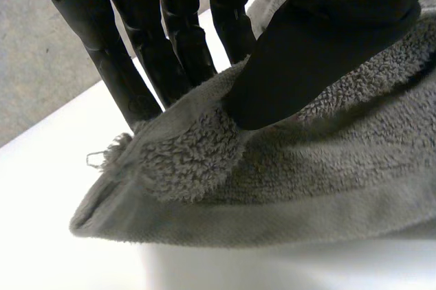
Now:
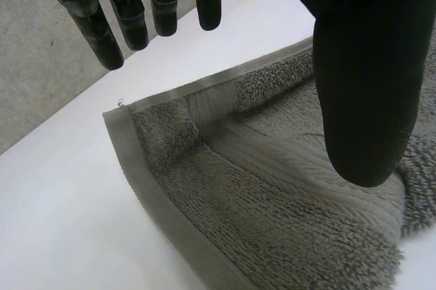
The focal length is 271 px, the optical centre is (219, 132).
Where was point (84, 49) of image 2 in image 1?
[78, 57]
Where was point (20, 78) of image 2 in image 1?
[14, 82]
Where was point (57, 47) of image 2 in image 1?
[52, 54]
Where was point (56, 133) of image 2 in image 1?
[45, 134]
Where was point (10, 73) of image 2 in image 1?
[5, 76]
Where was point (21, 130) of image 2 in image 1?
[11, 132]
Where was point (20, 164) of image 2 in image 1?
[7, 162]
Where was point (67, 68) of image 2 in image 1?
[60, 74]
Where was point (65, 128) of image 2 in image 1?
[54, 129]
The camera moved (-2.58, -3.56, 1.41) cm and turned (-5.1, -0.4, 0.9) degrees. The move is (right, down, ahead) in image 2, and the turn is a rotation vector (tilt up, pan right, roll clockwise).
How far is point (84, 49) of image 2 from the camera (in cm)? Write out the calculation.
In image 1: (78, 57)
Lens distortion: small
Corrected for the turn = (78, 57) rotated by (5.1, 0.4, -0.9) degrees = (75, 33)
Disparity in y = 33 - 49 = -16 px
Pixels from centre = 33 - 132 = -99 px
Depth = (focal length · move down - pixels from centre · move ahead) / disparity = (271 · (-3.56) - (-99) · 1.41) / (-16) = (-964.76 - (-139.59)) / (-16) = -825.17 / (-16) = 51.6 cm
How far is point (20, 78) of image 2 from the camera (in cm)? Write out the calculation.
In image 1: (14, 82)
Lens distortion: small
Corrected for the turn = (14, 82) rotated by (5.1, 0.4, -0.9) degrees = (12, 60)
Disparity in y = 60 - 78 = -18 px
Pixels from centre = 60 - 132 = -72 px
Depth = (focal length · move down - pixels from centre · move ahead) / disparity = (271 · (-3.56) - (-72) · 1.41) / (-18) = (-964.76 - (-101.52)) / (-18) = -863.24 / (-18) = 48.0 cm
